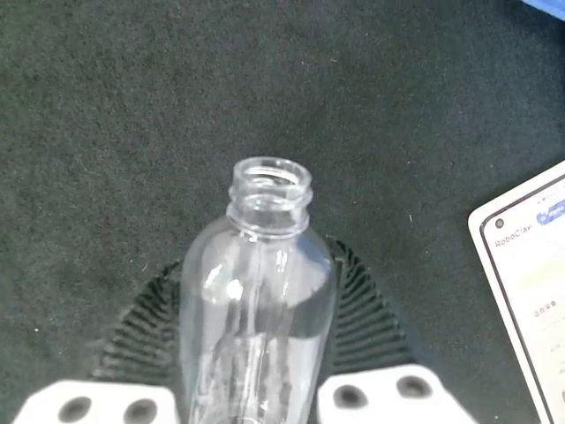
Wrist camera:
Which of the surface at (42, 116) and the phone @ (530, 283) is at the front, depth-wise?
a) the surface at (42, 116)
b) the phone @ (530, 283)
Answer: a)
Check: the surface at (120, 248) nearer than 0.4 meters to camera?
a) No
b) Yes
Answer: b)
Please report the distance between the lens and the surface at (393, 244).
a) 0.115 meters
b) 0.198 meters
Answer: b)
